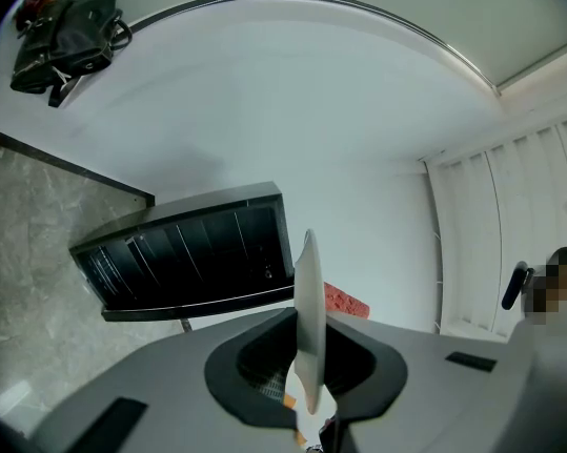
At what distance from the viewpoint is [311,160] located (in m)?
1.200

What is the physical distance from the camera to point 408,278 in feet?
4.381

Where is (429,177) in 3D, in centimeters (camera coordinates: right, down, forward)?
(160.8, -56.2, 129.2)

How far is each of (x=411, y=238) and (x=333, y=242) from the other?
90.9 centimetres

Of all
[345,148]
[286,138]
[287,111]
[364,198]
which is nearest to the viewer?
[287,111]

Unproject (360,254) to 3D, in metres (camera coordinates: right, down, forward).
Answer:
(0.687, 0.259, 1.309)

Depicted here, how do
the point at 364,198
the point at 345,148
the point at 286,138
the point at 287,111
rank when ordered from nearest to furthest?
1. the point at 287,111
2. the point at 286,138
3. the point at 345,148
4. the point at 364,198

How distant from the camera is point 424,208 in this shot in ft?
4.472

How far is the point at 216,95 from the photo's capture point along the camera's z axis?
0.467 metres

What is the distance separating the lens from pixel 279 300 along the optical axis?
598 mm

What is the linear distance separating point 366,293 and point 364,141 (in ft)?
4.352

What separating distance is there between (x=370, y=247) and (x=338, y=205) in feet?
1.653

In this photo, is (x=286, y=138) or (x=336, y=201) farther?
(x=336, y=201)

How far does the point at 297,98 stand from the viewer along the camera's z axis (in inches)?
21.90

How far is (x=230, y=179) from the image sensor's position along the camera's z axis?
1.225 meters

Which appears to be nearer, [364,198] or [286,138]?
[286,138]

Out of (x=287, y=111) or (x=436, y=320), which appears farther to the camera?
(x=436, y=320)

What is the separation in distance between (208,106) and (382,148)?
128.6cm

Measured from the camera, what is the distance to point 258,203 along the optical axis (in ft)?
1.582

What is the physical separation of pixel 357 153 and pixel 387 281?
4.087 ft

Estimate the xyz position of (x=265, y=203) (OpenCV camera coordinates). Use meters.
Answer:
(-0.056, -0.072, 0.488)

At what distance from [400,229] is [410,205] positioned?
12.08 inches

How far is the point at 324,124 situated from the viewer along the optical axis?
2.491 ft
